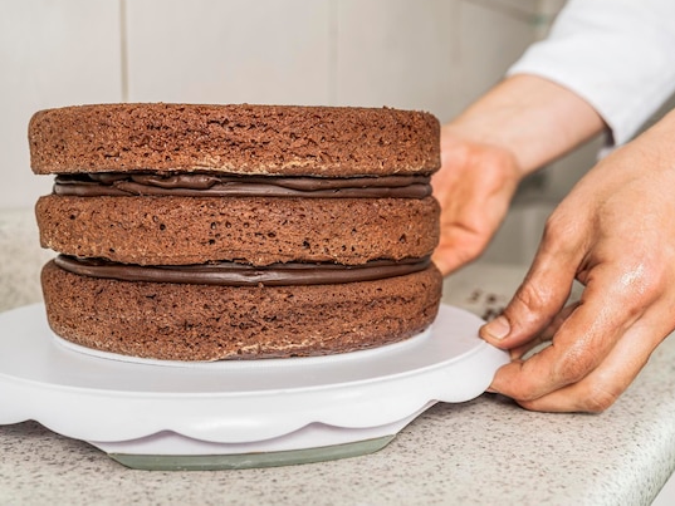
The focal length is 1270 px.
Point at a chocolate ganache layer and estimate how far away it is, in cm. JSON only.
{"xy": [239, 187], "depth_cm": 66.8}
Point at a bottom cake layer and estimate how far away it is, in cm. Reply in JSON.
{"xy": [238, 314], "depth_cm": 67.6}
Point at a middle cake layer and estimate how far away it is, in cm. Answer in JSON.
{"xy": [239, 229], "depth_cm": 66.8}
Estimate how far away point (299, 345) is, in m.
0.687
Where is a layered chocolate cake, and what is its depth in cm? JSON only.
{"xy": [236, 229], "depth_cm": 66.8}
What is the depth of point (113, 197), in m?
0.681
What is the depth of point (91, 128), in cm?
67.4
